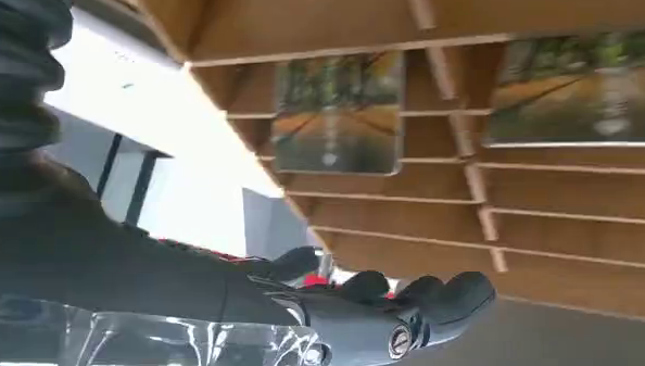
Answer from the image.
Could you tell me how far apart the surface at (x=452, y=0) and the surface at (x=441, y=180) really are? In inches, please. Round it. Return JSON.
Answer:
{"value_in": 3}
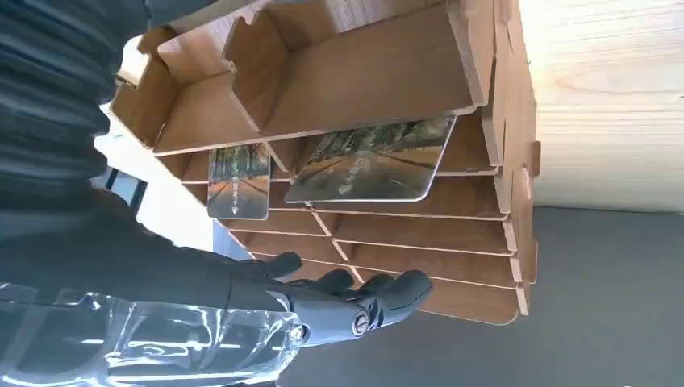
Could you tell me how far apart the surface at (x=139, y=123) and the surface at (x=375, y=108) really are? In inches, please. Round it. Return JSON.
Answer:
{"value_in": 6}
